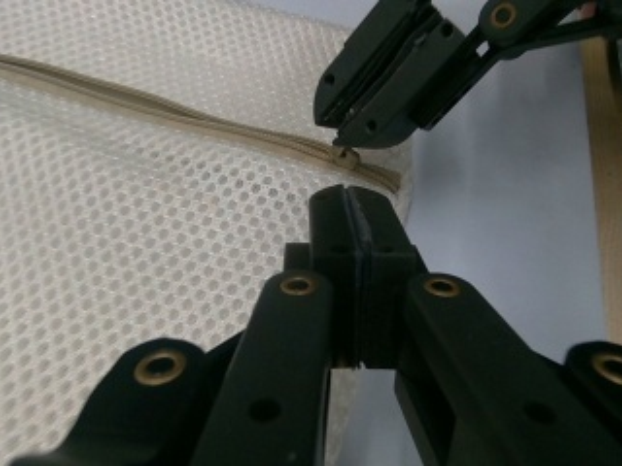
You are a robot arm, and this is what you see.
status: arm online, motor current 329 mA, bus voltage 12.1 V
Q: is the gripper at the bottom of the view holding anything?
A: no, nothing visible between its jaws
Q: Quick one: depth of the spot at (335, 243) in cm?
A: 7.2 centimetres
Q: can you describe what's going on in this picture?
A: a white mesh fabric item with a tan zipper is lying on a pale surface. a black gripper with its jaws together comes in from the bottom, and another black gripper reaches in from the top right with its tip by the end of the zipper.
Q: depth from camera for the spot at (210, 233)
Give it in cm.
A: 12.0 centimetres
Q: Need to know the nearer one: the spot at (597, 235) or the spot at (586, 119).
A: The spot at (597, 235)
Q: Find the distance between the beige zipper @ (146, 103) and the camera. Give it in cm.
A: 13.9 centimetres
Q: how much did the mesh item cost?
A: i can't tell its price from a photo.
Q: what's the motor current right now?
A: 329 mA
